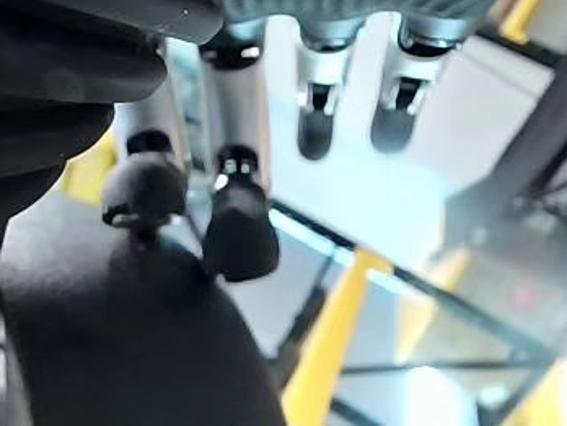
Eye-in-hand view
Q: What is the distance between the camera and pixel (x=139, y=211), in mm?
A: 128 millimeters
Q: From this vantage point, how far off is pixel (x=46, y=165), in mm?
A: 71 millimeters
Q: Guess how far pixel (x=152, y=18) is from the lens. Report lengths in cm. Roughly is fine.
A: 6 centimeters
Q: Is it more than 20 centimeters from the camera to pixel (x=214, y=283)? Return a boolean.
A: false
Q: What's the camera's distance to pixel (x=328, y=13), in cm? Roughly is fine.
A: 9 centimeters
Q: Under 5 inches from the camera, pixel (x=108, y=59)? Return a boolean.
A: true
